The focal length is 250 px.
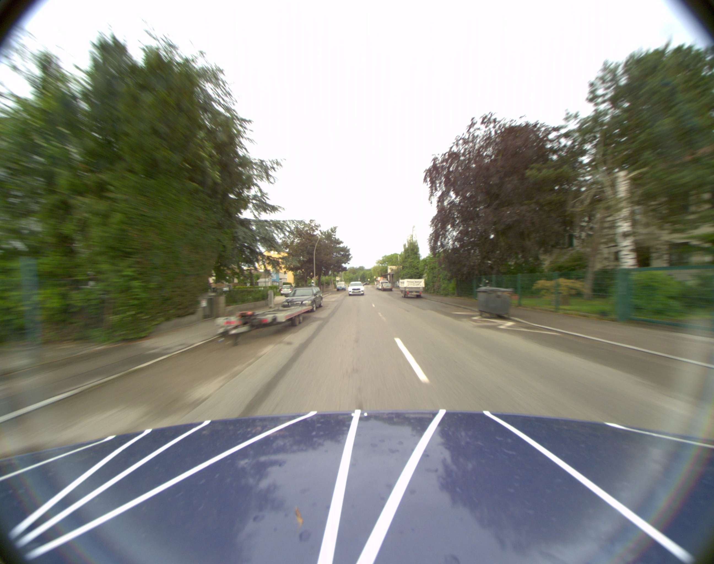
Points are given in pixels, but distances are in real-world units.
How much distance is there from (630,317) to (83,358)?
49.8 ft

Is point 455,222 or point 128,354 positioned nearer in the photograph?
point 128,354

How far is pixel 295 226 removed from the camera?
14231 mm

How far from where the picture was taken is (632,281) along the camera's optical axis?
8.00 meters

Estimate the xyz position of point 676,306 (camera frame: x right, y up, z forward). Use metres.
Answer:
(9.50, -0.64, 7.50)

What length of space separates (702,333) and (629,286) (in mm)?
1984

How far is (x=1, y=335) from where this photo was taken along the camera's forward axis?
24.4ft

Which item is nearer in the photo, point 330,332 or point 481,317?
point 330,332

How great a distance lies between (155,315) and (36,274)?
320 cm

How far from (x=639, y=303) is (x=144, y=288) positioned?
15266 millimetres

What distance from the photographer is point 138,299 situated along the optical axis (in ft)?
23.0

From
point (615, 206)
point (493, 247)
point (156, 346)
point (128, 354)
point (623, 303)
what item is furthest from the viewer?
point (493, 247)

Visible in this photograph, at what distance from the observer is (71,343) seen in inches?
285

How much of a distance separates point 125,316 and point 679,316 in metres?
16.7

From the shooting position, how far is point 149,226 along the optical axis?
7079 millimetres

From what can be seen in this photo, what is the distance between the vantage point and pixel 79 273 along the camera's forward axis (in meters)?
7.45

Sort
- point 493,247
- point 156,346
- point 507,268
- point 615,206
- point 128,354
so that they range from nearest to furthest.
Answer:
point 128,354
point 156,346
point 615,206
point 493,247
point 507,268

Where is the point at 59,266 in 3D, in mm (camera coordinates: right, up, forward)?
(-8896, 541, 7469)

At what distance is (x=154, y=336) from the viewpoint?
7974 mm

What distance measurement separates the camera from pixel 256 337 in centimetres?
825

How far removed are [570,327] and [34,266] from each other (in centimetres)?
1684

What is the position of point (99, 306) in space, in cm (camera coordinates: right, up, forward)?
(-769, -65, 745)

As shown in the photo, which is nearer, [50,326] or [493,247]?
[50,326]
